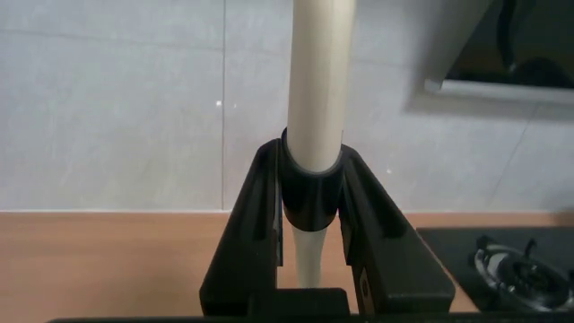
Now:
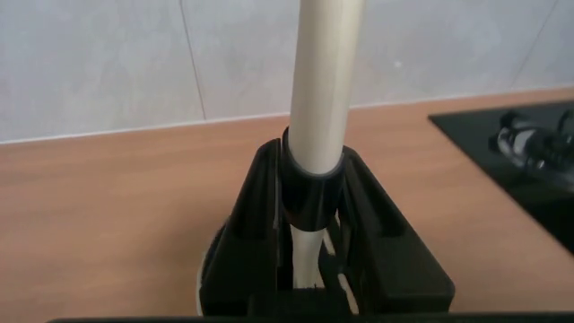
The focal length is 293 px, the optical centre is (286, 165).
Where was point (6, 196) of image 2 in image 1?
[45, 267]
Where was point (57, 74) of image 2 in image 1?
[109, 160]
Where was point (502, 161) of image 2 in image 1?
[477, 278]
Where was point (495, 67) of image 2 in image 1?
[472, 191]
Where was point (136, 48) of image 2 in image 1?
[179, 148]
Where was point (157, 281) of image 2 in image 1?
out of view
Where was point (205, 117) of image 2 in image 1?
[223, 207]
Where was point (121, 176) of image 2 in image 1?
[147, 258]
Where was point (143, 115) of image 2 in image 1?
[170, 199]
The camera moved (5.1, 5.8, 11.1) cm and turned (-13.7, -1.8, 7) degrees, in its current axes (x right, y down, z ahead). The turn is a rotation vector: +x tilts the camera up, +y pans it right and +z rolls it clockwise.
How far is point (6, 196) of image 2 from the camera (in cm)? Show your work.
Match in image 1: (45, 267)
Lens distortion: small
With the camera's turn undone = (45, 267) rotated by (13.7, 1.8, -7) degrees = (83, 217)
Parallax in x = 83 - 6 = 77 px
Pixels from centre = 83 - 286 = -203 px
Depth = (focal length * move right - pixels from centre * move ahead) / parallax = (293 * 5.1 - (-203) * 11.1) / 77 = (1494.3 - (-2253.3)) / 77 = 3747.6 / 77 = 48.7 cm
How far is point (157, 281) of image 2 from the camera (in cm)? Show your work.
Match in image 1: out of view, so can't triangulate
Depth by eye ~ 38.4 cm
